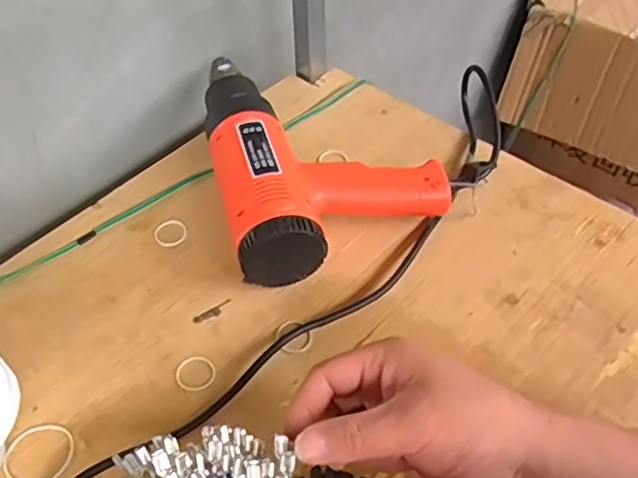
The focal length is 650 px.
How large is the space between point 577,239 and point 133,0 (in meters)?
0.467

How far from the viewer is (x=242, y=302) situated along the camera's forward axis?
532 mm

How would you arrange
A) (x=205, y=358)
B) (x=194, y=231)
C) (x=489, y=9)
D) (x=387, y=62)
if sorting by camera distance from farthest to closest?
1. (x=489, y=9)
2. (x=387, y=62)
3. (x=194, y=231)
4. (x=205, y=358)

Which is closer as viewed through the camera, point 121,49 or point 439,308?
point 439,308

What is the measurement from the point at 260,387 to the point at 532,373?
0.658ft

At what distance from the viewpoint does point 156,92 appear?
0.690 metres

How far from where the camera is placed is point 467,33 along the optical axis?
1.167 m

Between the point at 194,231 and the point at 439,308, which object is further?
the point at 194,231

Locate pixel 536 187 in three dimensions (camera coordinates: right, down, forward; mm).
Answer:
(200, -48, 606)

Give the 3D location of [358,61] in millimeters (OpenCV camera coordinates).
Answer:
(58, -262, 961)

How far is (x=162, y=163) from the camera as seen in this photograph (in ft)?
2.111

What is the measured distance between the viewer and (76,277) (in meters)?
0.548

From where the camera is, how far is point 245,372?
49.1cm

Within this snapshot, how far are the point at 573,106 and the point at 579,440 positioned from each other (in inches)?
41.93

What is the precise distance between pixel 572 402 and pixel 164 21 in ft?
1.692

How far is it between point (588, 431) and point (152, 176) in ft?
1.465

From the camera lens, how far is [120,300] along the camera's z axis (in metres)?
0.535

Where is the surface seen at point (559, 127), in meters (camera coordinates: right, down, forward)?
(0.475, -0.221, 1.303)

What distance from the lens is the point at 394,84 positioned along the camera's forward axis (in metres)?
1.023

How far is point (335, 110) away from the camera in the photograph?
2.241 feet

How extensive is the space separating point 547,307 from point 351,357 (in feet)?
0.709

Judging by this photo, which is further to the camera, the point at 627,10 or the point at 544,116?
the point at 627,10

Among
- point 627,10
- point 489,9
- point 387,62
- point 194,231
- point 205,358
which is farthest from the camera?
point 627,10
